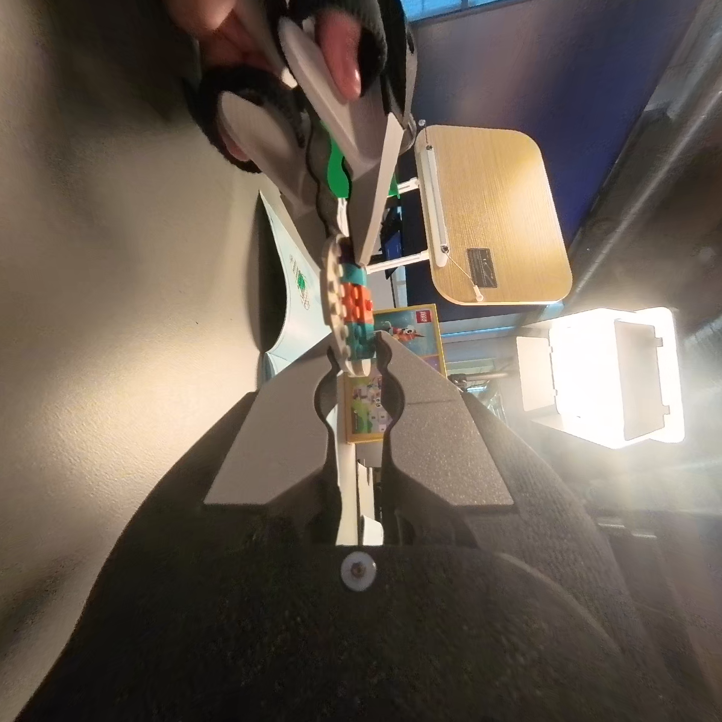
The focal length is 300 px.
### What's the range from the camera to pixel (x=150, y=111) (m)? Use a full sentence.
Pixel (x=150, y=111) sits 0.12 metres from the camera.

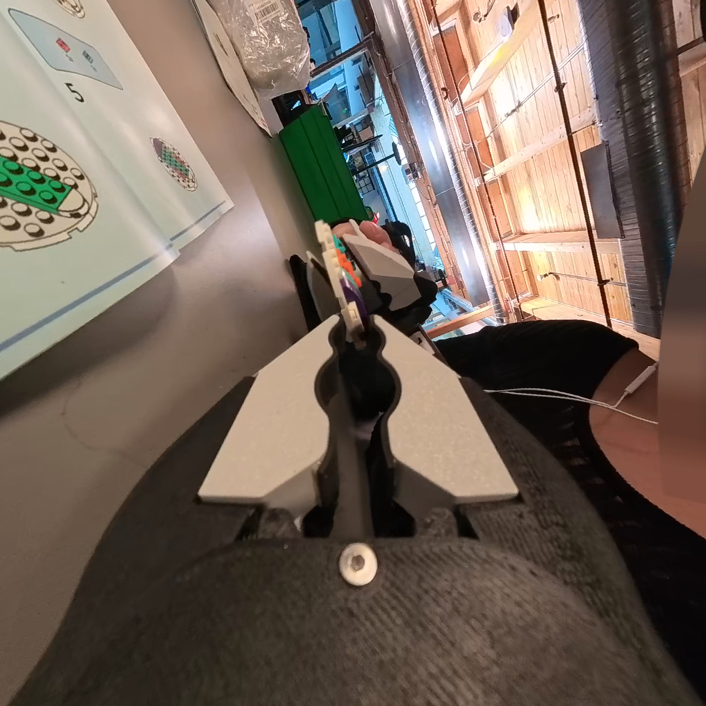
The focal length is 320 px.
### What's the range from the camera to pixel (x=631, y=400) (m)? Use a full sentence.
Pixel (x=631, y=400) sits 0.25 metres from the camera.

